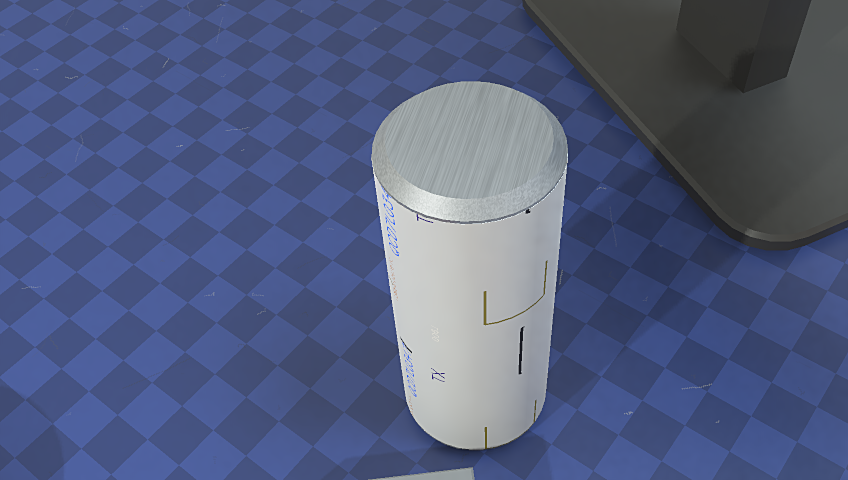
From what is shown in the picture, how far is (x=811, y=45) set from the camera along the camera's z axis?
446mm

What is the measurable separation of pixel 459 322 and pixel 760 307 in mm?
159

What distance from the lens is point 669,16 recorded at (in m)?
0.467

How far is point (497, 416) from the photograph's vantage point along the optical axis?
0.307 meters

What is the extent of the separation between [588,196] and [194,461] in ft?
0.660

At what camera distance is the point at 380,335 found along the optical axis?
1.191 ft

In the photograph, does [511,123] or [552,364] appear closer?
[511,123]

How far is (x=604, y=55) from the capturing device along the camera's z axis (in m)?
0.450

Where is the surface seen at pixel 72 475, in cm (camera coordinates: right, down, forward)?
(-12.9, 8.6, 33.1)

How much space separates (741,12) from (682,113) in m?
0.051

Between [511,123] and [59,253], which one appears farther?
[59,253]

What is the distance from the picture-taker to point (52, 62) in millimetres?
488

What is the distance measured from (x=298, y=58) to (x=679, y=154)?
20.4cm

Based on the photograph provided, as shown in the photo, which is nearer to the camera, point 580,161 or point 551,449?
point 551,449

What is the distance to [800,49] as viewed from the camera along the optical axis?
44.5 centimetres

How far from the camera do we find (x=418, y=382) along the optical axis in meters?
0.304

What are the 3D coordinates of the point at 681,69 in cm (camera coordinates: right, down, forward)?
(12.6, -8.3, 44.0)

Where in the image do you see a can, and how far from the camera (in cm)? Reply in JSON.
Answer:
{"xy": [472, 255], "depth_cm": 23.8}
